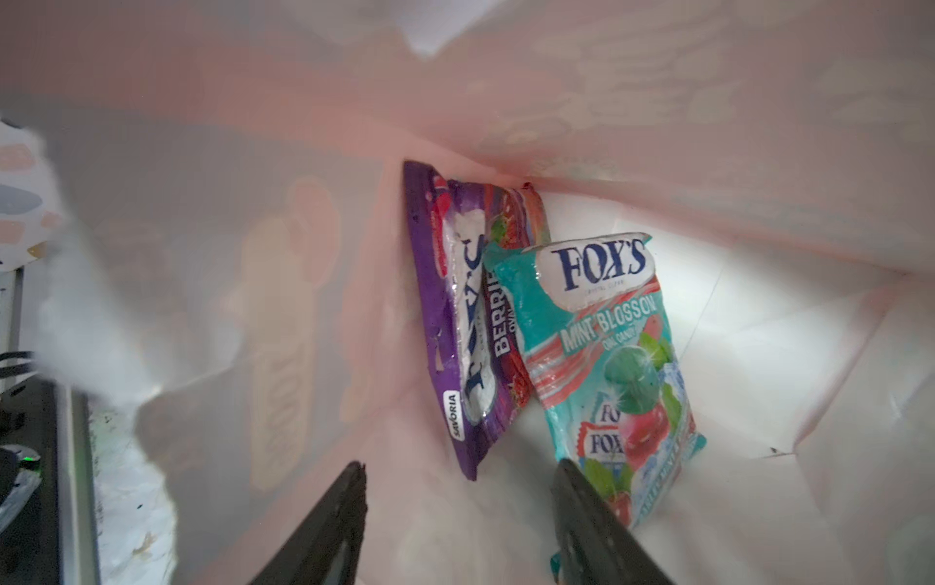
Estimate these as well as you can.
Is the gripper's left side, from the camera's view, the side facing the teal packet at 582,287?
no
Which sideways direction, left or right, would bring the gripper nearer to the teal packet at 582,287 as the camera sees it?
right
